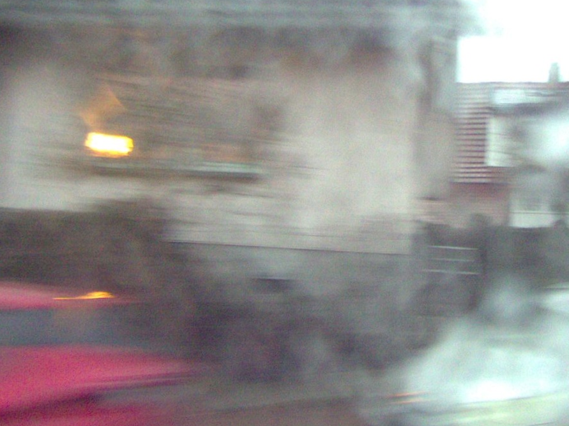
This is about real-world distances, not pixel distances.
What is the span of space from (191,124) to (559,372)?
3.51 metres

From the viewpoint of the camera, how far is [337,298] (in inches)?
300

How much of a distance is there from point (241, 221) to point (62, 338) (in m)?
5.44

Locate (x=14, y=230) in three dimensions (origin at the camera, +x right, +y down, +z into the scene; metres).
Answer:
(-2.28, 0.16, 5.71)

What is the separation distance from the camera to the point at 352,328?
23.1 ft

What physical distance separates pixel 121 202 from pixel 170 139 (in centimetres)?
95

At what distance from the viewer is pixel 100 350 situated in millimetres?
2782

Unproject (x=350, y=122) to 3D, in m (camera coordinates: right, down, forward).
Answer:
(0.86, -1.09, 8.00)

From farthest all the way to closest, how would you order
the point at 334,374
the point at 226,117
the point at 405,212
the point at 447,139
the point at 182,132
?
the point at 447,139
the point at 405,212
the point at 334,374
the point at 226,117
the point at 182,132

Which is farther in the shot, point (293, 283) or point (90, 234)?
point (293, 283)

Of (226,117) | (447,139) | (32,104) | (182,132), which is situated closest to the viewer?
(182,132)

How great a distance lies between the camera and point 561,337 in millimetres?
4252

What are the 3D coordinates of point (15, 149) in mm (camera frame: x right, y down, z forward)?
(-3424, -762, 8726)

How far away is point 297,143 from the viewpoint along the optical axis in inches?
318

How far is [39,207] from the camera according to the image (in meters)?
7.18

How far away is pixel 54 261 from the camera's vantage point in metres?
5.74

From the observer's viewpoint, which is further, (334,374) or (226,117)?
(334,374)

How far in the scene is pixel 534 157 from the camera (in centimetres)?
1220

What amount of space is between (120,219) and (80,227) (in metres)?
0.39

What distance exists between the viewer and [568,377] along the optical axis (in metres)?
3.59

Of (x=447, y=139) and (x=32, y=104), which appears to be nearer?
(x=32, y=104)

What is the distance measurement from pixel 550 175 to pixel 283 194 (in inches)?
273

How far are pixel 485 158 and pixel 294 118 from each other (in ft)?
55.0
